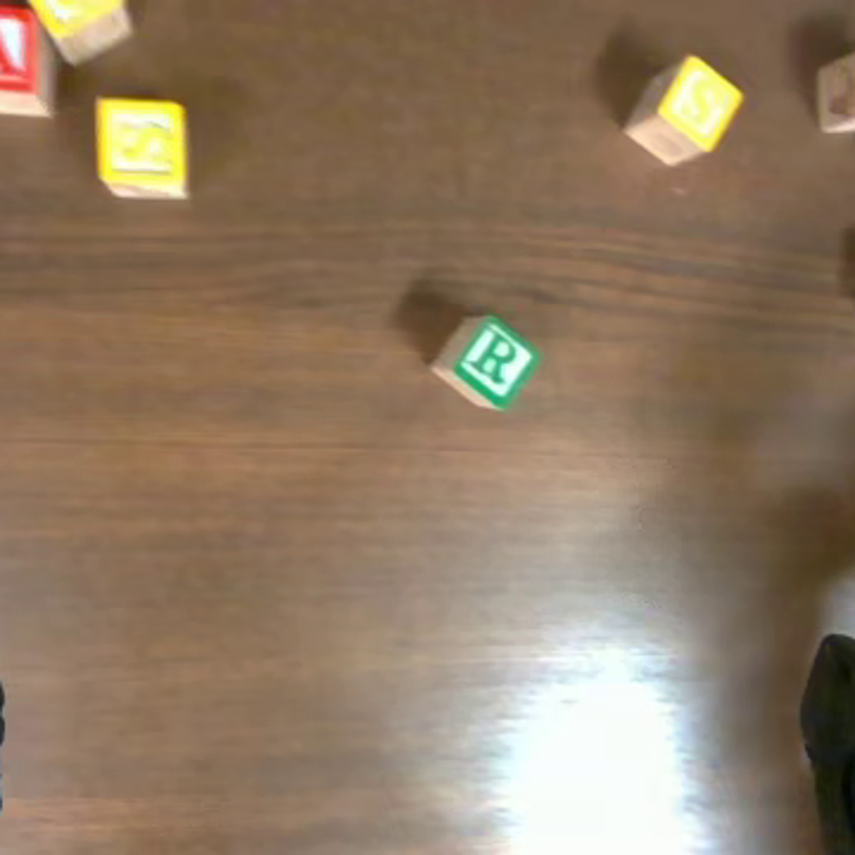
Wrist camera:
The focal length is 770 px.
the yellow cube seen at x=143, y=127, width
[m] Answer in a sentence.
Answer:
I'd say 0.033 m.
Quick one: depth of the red-faced cube seen at x=1, y=55, in m? Tell me briefly.
Answer:
Estimated at 0.281 m.
How far into the scene is the yellow cube seen at x=143, y=127, counting from the camera, in m? Tell me briefly.
Answer:
Looks like 0.293 m.
